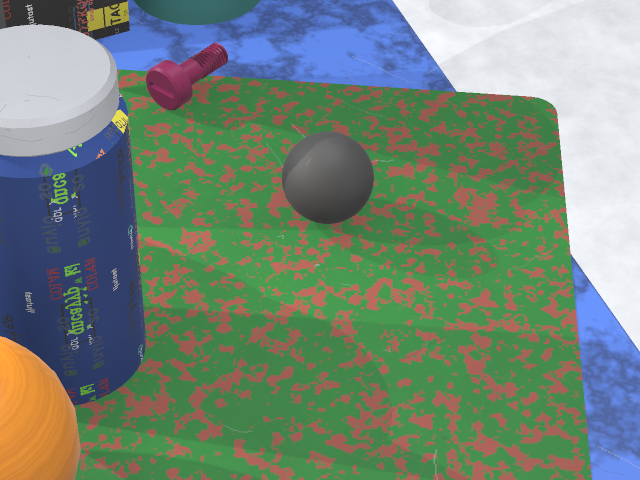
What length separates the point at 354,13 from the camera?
28.64 inches

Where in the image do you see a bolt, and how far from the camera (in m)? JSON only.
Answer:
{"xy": [181, 78], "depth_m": 0.646}

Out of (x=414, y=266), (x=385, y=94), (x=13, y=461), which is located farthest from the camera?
(x=385, y=94)

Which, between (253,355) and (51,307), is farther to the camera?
(253,355)

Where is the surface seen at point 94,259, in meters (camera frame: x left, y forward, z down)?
(0.077, 0.471, 0.007)

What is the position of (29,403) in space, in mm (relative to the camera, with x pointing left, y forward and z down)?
(92, 436, 52)

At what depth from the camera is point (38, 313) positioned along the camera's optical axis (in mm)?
478

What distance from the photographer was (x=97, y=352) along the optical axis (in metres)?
0.499

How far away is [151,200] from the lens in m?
0.610

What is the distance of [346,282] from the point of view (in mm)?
574

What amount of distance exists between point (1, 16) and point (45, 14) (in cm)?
2.1

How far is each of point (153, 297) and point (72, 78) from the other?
0.142 metres

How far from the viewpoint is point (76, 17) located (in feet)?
2.252

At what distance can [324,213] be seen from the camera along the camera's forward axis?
0.581 m

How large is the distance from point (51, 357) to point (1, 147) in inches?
3.68

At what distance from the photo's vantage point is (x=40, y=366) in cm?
45.4

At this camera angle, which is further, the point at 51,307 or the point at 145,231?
the point at 145,231

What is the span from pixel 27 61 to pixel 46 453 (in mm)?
127
